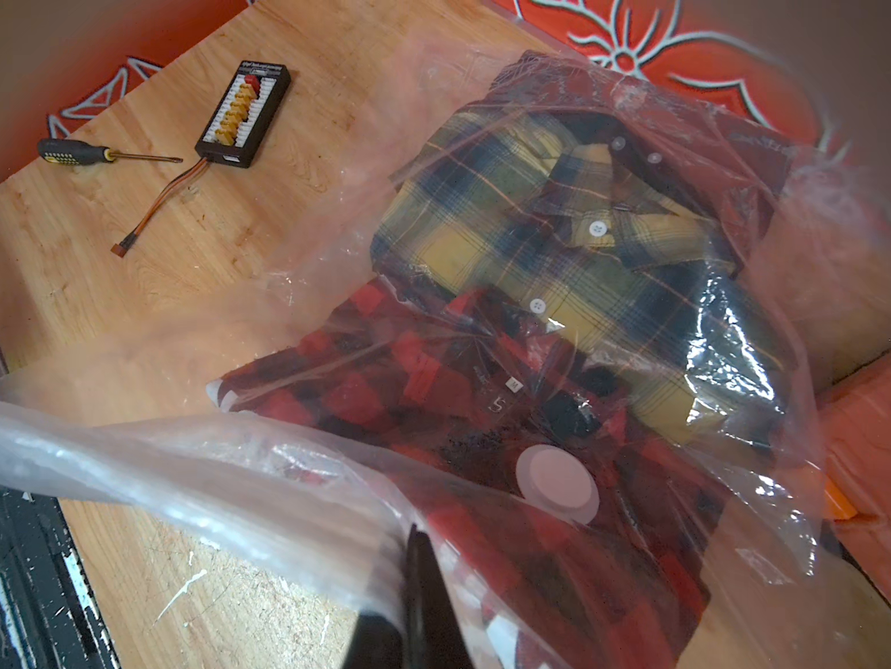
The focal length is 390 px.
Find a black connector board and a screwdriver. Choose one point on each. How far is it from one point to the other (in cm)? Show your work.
Black connector board: at (239, 123), depth: about 47.9 cm
Screwdriver: at (66, 152), depth: about 50.0 cm
Offset across the image: about 23.5 cm
Depth offset = 50.0 - 47.9 = 2.1 cm
Distance = sqrt(offset across the image^2 + depth offset^2) = sqrt(23.5^2 + 2.1^2) = 23.6 cm
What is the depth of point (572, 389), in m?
0.291
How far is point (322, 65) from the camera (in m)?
0.524
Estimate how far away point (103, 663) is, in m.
0.318
